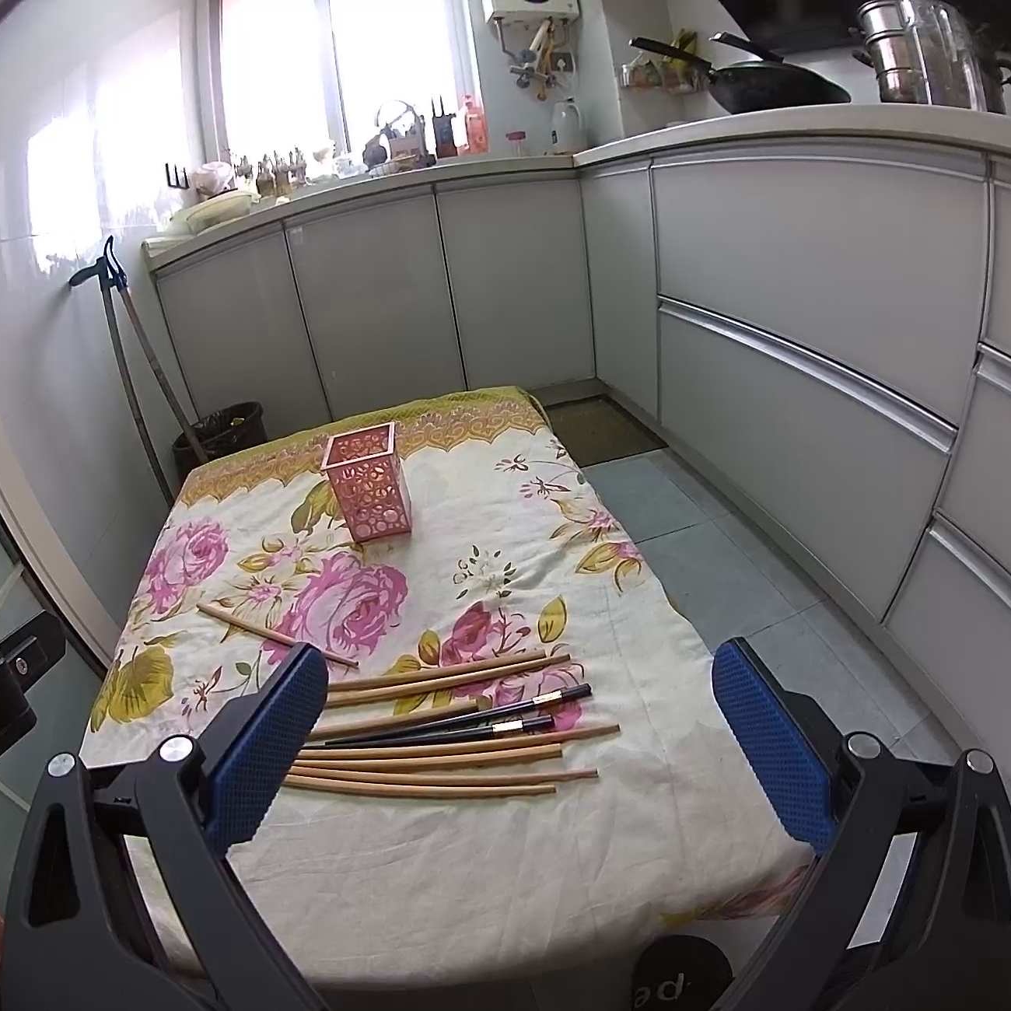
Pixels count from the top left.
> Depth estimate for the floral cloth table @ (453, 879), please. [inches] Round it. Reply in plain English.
The floral cloth table @ (453, 879) sits 9 in from the camera.
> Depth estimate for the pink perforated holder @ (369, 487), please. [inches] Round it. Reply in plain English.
The pink perforated holder @ (369, 487) sits 19 in from the camera.
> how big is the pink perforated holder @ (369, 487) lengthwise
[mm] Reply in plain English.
The longest side of the pink perforated holder @ (369, 487) is approximately 126 mm.
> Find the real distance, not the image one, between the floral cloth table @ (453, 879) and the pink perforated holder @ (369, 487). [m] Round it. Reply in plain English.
Measured point to point, the floral cloth table @ (453, 879) and the pink perforated holder @ (369, 487) are 0.37 m apart.
